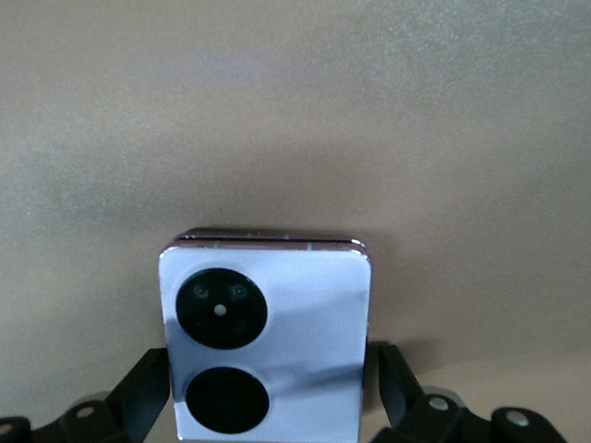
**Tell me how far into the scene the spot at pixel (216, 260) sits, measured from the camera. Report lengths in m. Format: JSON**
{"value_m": 0.118}

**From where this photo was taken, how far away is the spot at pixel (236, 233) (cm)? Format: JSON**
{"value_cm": 12.9}

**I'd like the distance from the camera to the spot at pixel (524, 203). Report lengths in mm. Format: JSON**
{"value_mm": 127}

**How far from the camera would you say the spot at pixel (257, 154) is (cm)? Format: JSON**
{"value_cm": 12.5}

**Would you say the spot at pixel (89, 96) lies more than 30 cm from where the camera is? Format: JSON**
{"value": false}

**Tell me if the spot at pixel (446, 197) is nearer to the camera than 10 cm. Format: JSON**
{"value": false}

